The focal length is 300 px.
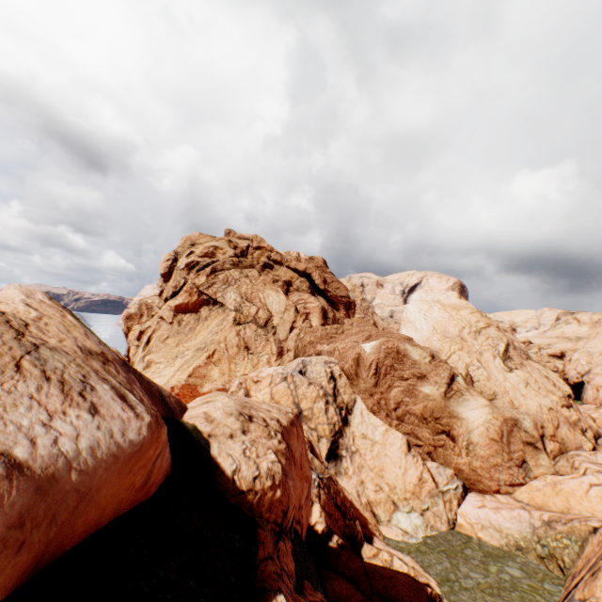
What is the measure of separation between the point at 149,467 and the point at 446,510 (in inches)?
1036

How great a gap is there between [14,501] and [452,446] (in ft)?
96.2

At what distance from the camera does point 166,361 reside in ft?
113

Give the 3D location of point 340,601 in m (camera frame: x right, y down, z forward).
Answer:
(1.59, 12.23, 12.25)

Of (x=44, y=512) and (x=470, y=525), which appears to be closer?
(x=44, y=512)

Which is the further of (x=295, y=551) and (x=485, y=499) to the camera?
(x=485, y=499)

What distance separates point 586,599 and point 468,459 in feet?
41.1

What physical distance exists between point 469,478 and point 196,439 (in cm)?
2711

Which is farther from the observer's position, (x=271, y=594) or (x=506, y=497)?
(x=506, y=497)

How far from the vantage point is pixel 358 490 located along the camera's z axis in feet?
75.6

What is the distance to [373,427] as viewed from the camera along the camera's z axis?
1073 inches

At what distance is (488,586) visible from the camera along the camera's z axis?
16328 millimetres

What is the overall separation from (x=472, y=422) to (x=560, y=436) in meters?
9.77

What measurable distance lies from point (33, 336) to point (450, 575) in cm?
2293

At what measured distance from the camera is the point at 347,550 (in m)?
14.8

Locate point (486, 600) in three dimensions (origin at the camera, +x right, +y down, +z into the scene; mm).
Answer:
(9441, 15225, 15297)

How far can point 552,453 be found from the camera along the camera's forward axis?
27.0 meters

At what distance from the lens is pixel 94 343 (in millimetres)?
5410

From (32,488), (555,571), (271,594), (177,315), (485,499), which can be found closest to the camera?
(32,488)

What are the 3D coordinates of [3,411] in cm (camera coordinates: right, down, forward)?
(-305, 113, 308)

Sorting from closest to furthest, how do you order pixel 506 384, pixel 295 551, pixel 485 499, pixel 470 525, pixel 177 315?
pixel 295 551 → pixel 470 525 → pixel 485 499 → pixel 506 384 → pixel 177 315

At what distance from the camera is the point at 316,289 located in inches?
1967

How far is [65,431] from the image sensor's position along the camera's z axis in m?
3.33
